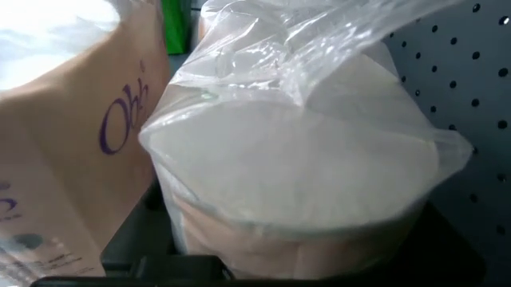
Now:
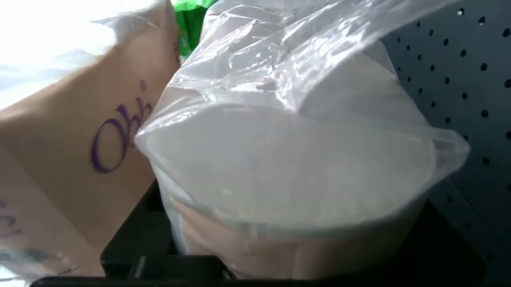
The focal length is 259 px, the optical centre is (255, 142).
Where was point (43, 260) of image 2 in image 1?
[36, 246]
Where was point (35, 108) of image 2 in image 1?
[51, 85]
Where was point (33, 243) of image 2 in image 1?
[30, 228]
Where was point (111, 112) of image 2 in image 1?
[118, 92]
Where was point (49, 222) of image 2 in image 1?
[51, 205]
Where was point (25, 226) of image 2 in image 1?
[25, 211]
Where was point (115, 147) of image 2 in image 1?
[120, 130]
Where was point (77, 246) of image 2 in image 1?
[75, 231]
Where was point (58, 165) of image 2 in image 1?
[69, 146]
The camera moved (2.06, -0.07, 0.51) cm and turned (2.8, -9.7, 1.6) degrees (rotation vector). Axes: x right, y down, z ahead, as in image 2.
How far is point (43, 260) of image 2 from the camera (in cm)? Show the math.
Match in image 1: (36, 246)
Lens distortion: too large to triangulate
Estimated depth ≈ 10.3 cm
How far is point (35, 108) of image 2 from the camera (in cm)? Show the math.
Match in image 1: (51, 85)
Lens distortion: too large to triangulate
Estimated depth ≈ 7.5 cm
